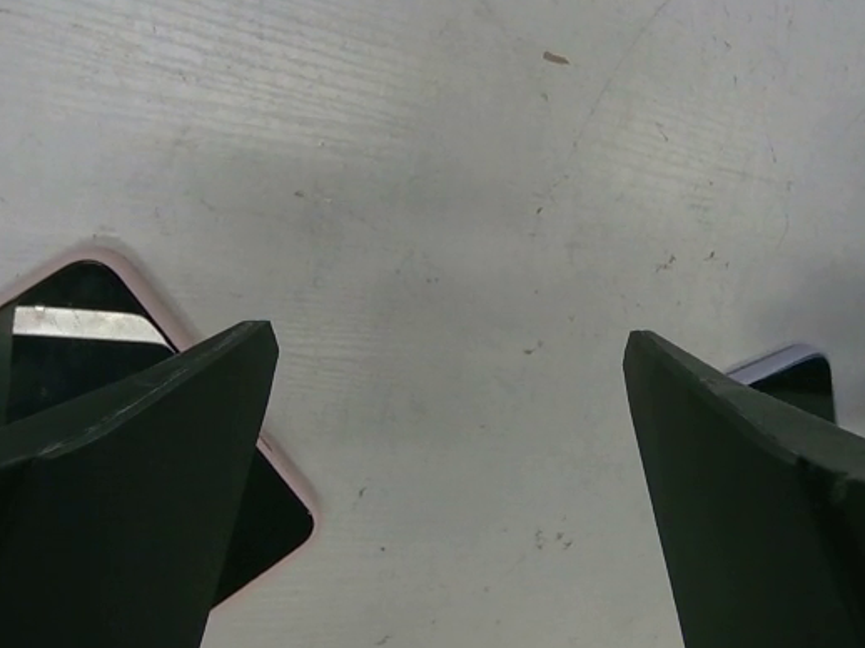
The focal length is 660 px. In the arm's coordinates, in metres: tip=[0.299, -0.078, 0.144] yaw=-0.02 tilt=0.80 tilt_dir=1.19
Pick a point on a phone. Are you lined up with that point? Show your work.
Phone: pixel (80, 324)
Spot straight below the gripper: (354, 262)
Offset right in the image ≈ -0.102 m
Offset up in the image ≈ -0.019 m
Image right, in the arm's axes = (cos(yaw), sin(yaw)) = (cos(-0.02), sin(-0.02)) = (1.000, -0.020)
Image up, in the arm's axes = (-sin(yaw), cos(yaw)) = (0.020, 1.000)
Move = offset right × image right + offset up × image up = -0.102 × (1.000, -0.020) + (-0.019) × (0.020, 1.000) = (-0.102, -0.017) m
Goal = tip + move = (0.299, -0.078) + (-0.102, -0.017) = (0.197, -0.095) m
Distance to move = √((-0.102)² + (-0.017)²) = 0.103 m
Lined up (within 0.02 m)? 0.103 ≥ 0.02, so no
